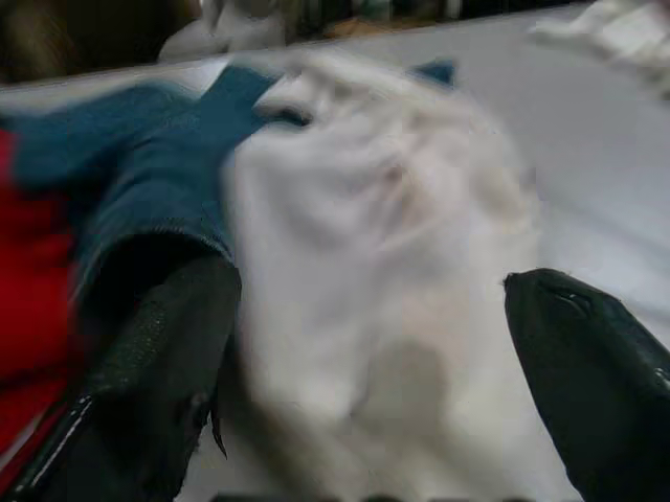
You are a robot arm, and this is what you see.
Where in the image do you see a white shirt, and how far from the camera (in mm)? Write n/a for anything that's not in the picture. (387, 294), 150 mm
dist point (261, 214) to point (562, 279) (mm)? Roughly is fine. 100 mm
